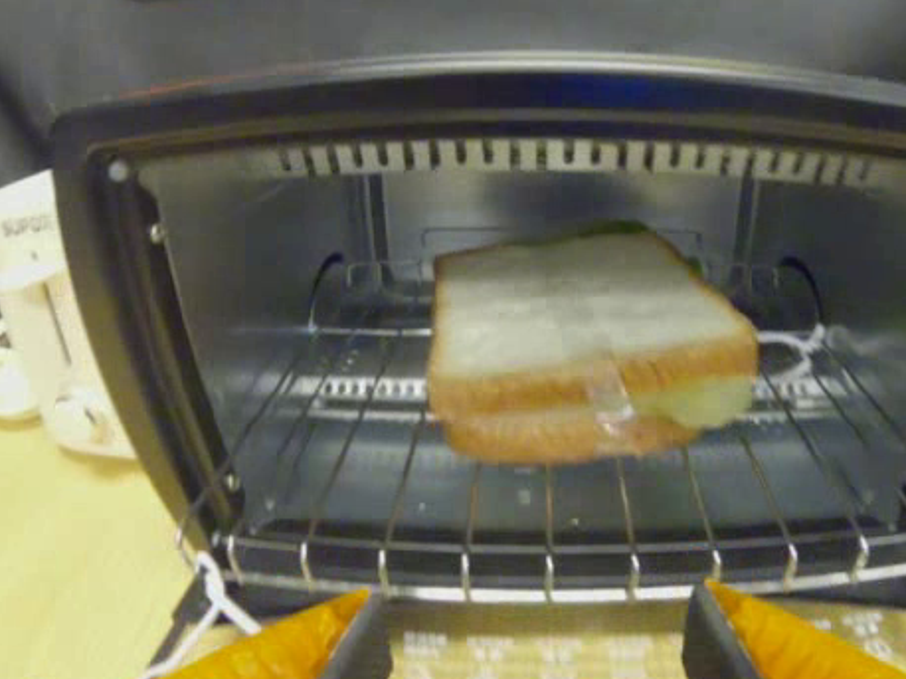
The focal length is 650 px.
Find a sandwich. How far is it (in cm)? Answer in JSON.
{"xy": [596, 351], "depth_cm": 18.6}
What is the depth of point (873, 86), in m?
0.12
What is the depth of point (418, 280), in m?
0.40
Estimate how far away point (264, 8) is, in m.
0.52
